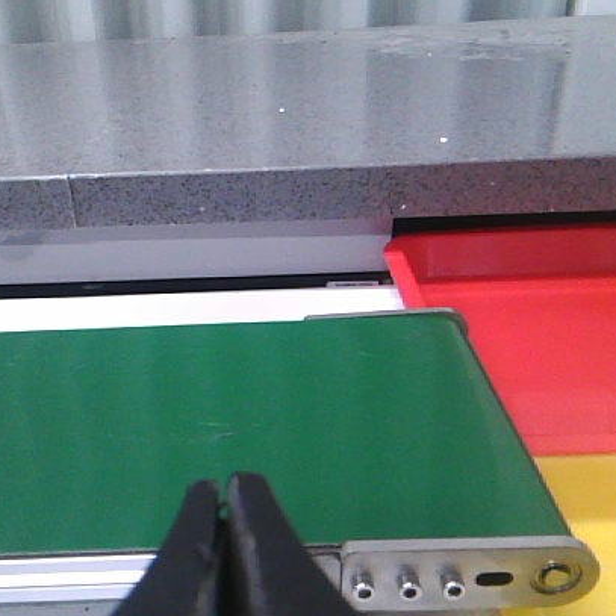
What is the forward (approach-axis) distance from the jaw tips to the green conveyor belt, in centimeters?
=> 16.6 cm
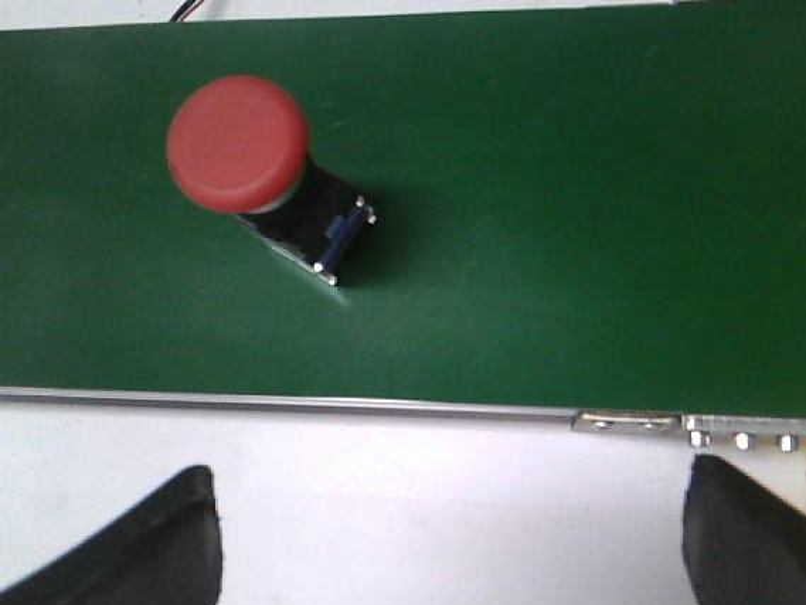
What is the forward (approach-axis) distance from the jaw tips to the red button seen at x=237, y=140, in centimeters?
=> 7.9 cm
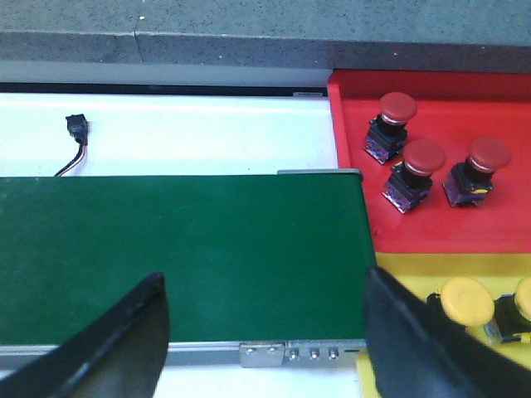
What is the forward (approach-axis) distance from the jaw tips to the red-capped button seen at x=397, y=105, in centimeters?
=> 31.6 cm
